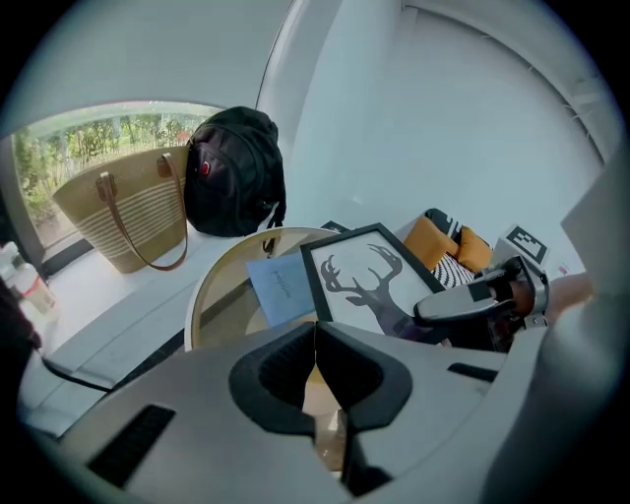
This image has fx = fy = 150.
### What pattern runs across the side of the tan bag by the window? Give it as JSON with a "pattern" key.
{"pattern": "horizontal white stripes"}

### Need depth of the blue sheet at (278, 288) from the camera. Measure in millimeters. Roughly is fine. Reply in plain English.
The blue sheet at (278, 288) appears at a camera distance of 282 mm.

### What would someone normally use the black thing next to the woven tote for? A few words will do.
Carrying belongings on your back

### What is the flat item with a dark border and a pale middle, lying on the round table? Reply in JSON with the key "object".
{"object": "framed picture"}

